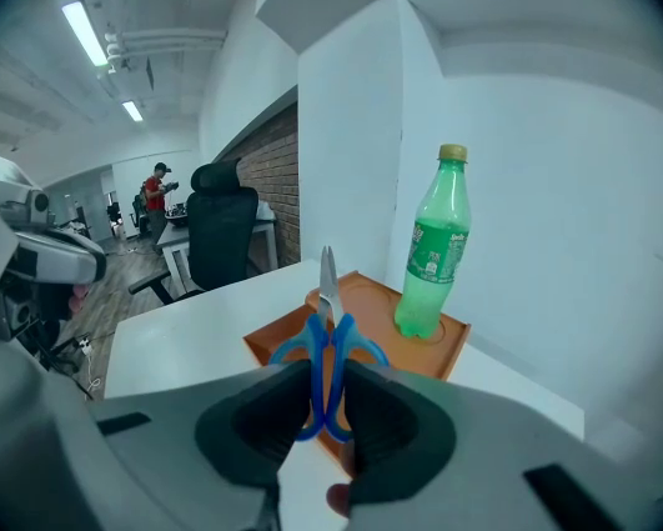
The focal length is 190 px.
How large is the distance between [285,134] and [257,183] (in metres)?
0.60

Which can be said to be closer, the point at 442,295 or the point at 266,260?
the point at 442,295

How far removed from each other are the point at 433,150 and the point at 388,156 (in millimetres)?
91

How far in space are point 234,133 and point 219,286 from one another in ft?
4.18

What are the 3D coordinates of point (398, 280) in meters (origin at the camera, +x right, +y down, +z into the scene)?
(0.149, 0.033, 0.402)

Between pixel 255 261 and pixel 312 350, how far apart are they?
5.699 feet

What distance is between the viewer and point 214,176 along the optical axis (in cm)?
76.4

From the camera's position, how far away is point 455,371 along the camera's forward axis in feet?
0.82

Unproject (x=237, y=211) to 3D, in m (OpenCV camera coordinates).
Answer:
(-0.423, -0.246, 0.785)

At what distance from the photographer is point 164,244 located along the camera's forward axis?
886 mm

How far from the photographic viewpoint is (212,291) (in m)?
0.44

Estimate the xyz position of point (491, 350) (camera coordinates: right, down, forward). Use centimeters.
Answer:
(31.9, 16.6, 28.9)

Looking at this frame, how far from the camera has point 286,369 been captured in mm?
89

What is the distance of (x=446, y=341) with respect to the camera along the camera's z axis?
0.738 ft

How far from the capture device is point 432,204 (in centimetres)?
18.1

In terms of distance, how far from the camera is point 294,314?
0.30m

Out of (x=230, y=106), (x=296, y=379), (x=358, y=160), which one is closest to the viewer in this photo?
(x=296, y=379)

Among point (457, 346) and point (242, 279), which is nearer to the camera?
point (457, 346)

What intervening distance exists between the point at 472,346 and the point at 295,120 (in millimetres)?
1158

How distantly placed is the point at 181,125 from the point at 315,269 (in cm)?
515.2

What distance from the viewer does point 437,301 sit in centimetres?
20.6

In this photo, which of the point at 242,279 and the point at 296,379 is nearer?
the point at 296,379

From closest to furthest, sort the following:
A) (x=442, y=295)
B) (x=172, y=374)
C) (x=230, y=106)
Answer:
(x=442, y=295) < (x=172, y=374) < (x=230, y=106)
